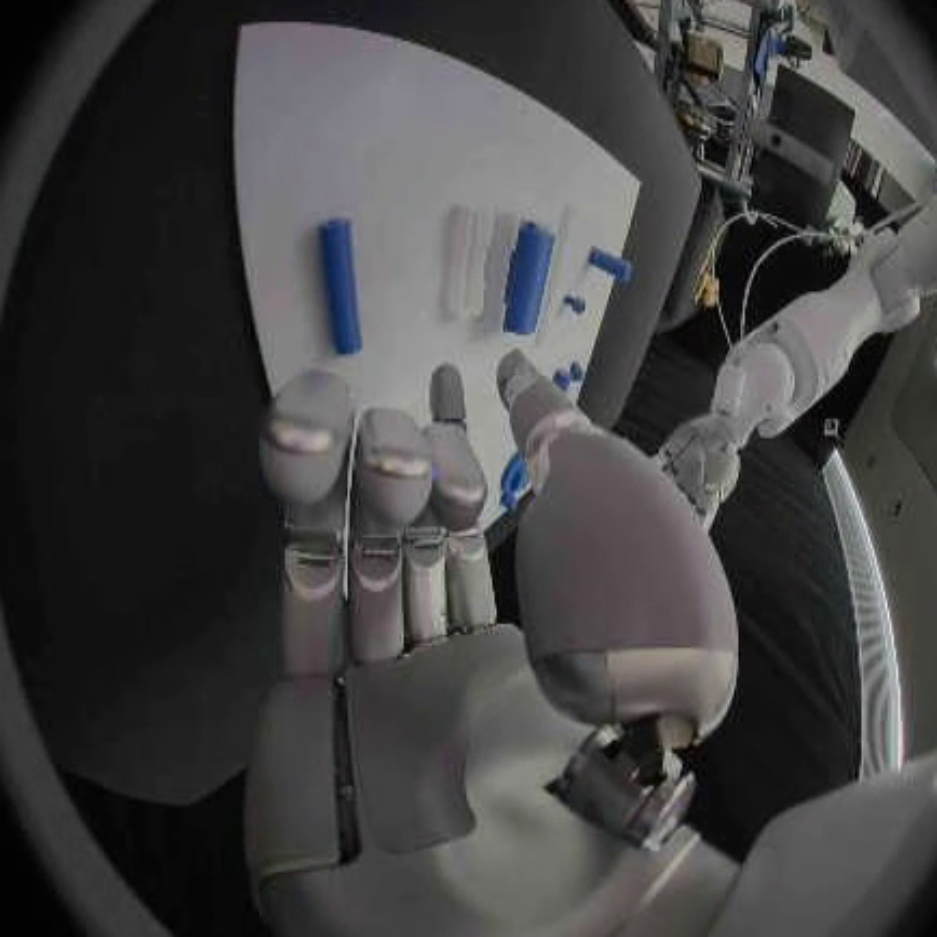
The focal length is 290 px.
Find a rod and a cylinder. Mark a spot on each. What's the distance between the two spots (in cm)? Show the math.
Rod: pixel (344, 286), depth ~ 11.0 cm
Cylinder: pixel (527, 281), depth ~ 17.9 cm
Gap in the image plane ~ 9.5 cm
Depth gap = 17.9 - 11.0 = 6.9 cm
Total distance = sqrt(gap in the image plane**2 + depth gap**2) = sqrt(9.5**2 + 6.9**2) = 11.7 cm
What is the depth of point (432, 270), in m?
0.156
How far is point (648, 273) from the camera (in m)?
0.440
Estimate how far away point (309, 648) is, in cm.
6.9
